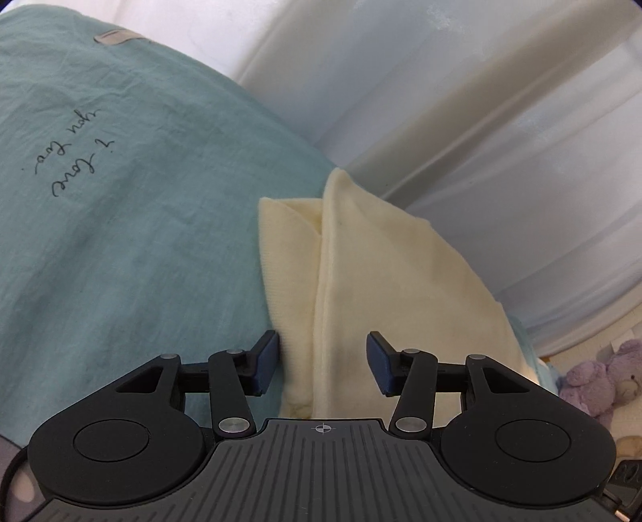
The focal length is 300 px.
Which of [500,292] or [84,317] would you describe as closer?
[84,317]

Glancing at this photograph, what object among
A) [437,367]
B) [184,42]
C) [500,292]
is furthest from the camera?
[500,292]

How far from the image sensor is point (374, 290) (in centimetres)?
20.6

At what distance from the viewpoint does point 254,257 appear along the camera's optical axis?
0.607ft

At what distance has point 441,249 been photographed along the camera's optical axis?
1.106 ft

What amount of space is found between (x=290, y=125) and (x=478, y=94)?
0.242m

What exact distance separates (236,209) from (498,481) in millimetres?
201

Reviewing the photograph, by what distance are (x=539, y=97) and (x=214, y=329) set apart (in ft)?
1.535

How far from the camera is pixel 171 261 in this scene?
0.147 meters

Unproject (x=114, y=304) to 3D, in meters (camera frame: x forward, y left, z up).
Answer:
(0.116, 0.096, -0.019)

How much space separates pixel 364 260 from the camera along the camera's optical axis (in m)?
0.218

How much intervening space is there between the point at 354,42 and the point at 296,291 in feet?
0.992

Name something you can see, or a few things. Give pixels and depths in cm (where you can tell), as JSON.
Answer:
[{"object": "cream knitted garment", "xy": [361, 281], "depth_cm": 20.2}, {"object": "purple plush toy", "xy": [602, 381]}, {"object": "small grey tag", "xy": [116, 37]}, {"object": "teal sheet", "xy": [120, 221], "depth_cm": 13.7}]

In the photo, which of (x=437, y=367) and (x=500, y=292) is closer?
(x=437, y=367)

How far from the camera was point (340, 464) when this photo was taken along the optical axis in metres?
0.050

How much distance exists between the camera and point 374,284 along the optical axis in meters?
0.209

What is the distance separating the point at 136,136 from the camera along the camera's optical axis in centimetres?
17.0

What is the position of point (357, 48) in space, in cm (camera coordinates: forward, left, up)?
(28.8, -4.3, 25.5)
